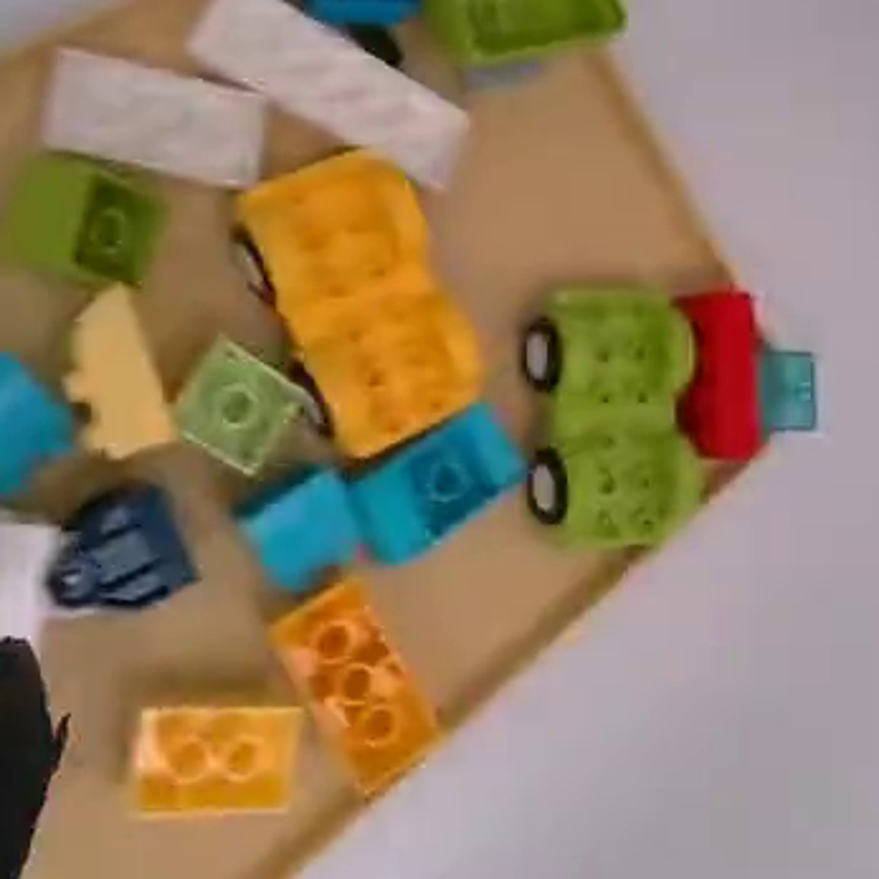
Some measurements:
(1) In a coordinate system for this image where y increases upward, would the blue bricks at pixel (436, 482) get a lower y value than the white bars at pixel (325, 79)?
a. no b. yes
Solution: b
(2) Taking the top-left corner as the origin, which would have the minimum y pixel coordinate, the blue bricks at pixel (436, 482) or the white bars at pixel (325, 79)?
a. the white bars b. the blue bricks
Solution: a
